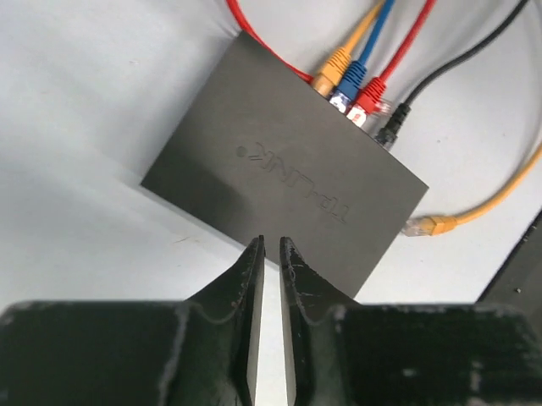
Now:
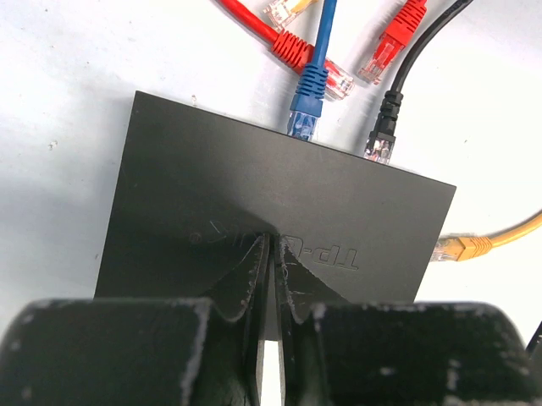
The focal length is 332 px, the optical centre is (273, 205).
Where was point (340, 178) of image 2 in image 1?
[354, 148]
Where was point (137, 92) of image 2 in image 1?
[241, 32]
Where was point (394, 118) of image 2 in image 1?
[400, 123]
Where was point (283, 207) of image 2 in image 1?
[309, 153]
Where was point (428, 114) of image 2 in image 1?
[422, 132]
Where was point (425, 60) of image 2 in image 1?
[431, 91]
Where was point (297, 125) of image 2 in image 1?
[335, 99]
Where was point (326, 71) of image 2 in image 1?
[366, 71]
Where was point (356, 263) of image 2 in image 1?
[346, 218]
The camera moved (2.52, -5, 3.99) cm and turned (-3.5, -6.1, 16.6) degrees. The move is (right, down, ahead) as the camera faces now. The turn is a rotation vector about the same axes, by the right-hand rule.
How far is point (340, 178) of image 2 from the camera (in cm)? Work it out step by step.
Match in image 1: (354, 148)
Lens distortion: small
Without the rotation = (354, 148) rotated by (3.5, 6.1, -16.6) degrees = (370, 98)
Parallax in y = 98 - 178 = -80 px
Pixels from centre = 98 - 205 = -107 px
Depth = (focal length × move down - pixels from centre × move ahead) / parallax = (332 × (-5) - (-107) × 3.99) / (-80) = (-1660 - (-426.93)) / (-80) = -1233.07 / (-80) = 15.4 cm
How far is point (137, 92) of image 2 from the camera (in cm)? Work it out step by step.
Match in image 1: (241, 32)
Lens distortion: small
Without the rotation = (241, 32) rotated by (3.5, 6.1, -16.6) degrees = (224, 20)
Parallax in x = 224 - 137 = 87 px
Pixels from centre = 224 - 273 = -49 px
Depth = (focal length × move right - pixels from centre × move ahead) / parallax = (332 × 2.52 - (-49) × 3.99) / 87 = (836.64 - (-195.51)) / 87 = 1032.15 / 87 = 11.9 cm
